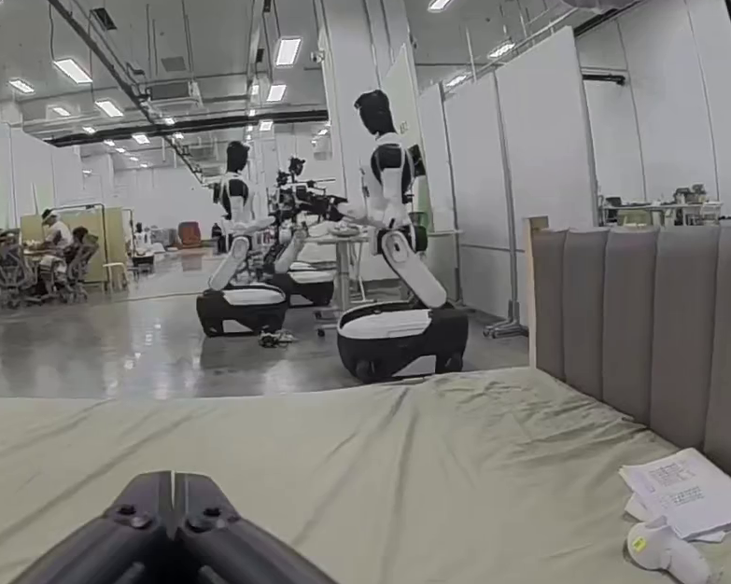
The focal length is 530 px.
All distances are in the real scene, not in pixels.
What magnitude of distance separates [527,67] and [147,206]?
680.0 cm

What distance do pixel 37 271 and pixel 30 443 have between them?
6658mm

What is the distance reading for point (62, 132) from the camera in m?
7.664

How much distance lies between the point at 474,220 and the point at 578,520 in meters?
3.868

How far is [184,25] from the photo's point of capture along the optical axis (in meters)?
8.259

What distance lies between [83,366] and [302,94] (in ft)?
21.740

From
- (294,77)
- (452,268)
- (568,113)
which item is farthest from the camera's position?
(294,77)

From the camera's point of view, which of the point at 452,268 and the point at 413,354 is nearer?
the point at 413,354

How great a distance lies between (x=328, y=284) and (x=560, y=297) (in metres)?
4.374

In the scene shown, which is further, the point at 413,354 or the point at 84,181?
the point at 84,181

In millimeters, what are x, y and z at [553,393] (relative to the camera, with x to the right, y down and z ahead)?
(429, 220, 1164)

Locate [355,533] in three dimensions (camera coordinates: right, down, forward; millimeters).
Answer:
(4, 312, 663)

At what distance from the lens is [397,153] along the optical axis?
2.735 m

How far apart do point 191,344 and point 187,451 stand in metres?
3.324

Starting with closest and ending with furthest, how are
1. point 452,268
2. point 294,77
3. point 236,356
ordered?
1. point 236,356
2. point 452,268
3. point 294,77

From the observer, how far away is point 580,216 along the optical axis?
2896 millimetres

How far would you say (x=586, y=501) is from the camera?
0.705 metres

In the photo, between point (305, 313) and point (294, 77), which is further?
point (294, 77)

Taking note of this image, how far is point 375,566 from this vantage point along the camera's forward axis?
23.18 inches

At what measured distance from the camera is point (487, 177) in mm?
4038

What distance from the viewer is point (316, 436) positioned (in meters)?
1.012

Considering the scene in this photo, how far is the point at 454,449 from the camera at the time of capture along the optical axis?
930 millimetres

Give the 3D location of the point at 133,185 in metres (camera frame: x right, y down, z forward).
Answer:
(-3.749, -1.782, 8.025)
